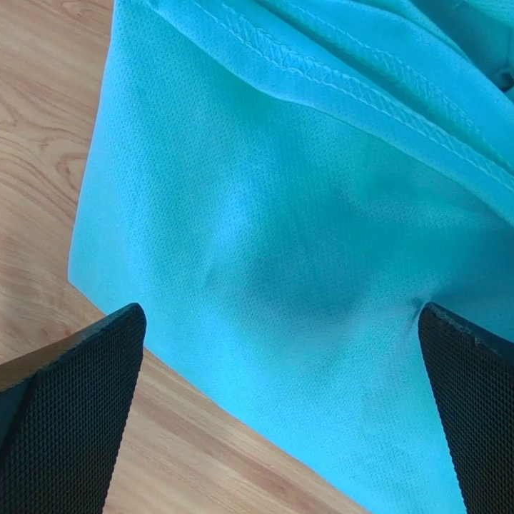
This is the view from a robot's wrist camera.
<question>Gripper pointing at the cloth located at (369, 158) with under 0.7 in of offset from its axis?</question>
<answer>No</answer>
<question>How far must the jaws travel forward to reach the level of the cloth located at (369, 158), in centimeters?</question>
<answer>4.2 cm along the approach axis.</answer>
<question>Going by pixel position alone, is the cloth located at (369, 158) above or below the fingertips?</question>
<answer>In the image, the cloth located at (369, 158) is above the fingertips.</answer>
